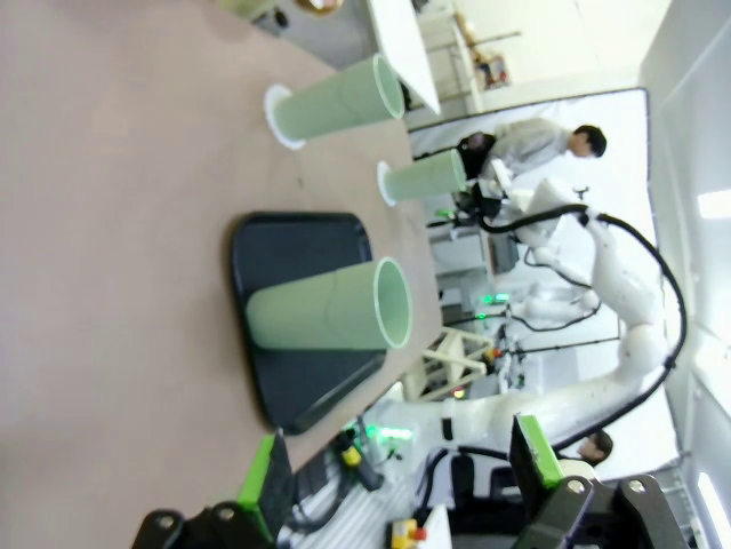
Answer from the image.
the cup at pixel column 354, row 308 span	17.2 cm
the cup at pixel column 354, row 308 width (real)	7.1 cm
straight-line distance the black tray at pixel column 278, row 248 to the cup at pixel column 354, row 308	18.2 cm
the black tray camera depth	50.4 cm
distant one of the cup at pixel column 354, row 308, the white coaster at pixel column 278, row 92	The white coaster
